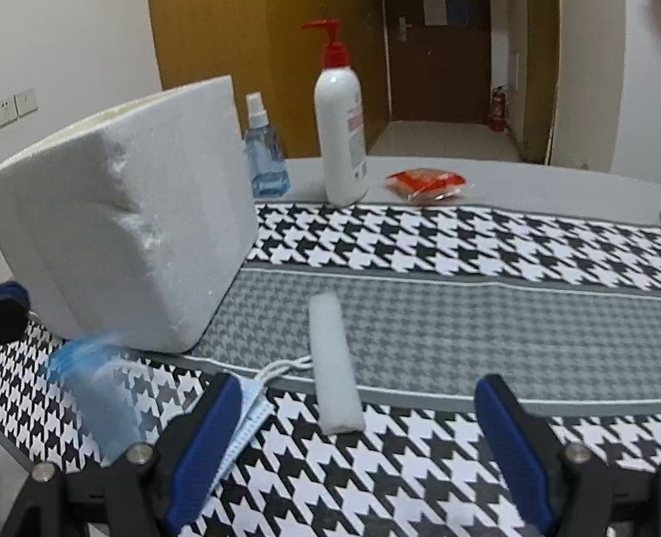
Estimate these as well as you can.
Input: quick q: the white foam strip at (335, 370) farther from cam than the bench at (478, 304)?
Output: No.
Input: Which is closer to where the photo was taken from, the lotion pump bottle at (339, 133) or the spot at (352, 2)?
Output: Looks like the lotion pump bottle at (339, 133).
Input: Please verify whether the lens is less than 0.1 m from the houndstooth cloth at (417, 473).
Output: No.
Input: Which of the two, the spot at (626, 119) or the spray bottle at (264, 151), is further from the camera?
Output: The spot at (626, 119) is more distant.
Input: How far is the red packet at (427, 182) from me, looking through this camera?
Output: 0.37 m.
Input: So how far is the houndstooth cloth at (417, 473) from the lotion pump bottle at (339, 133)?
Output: Estimated: 0.31 m.
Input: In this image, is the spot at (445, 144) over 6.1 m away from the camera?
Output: No.
